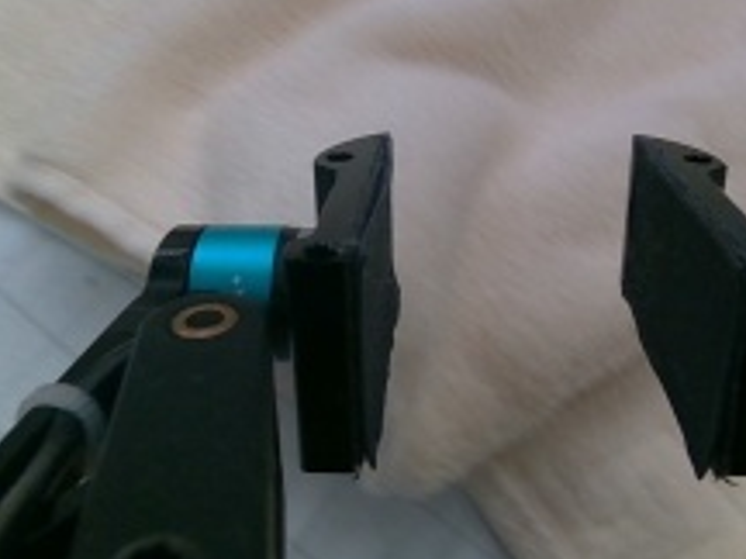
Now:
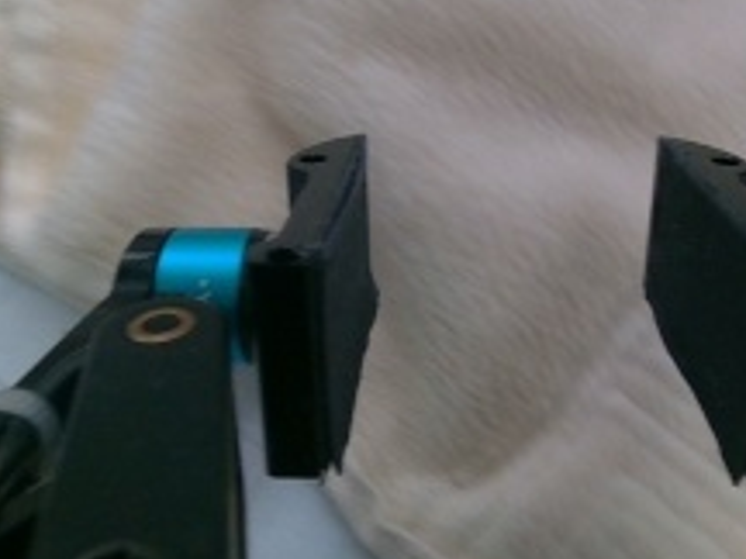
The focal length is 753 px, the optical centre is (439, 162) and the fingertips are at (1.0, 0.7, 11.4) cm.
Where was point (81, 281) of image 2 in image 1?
[108, 240]
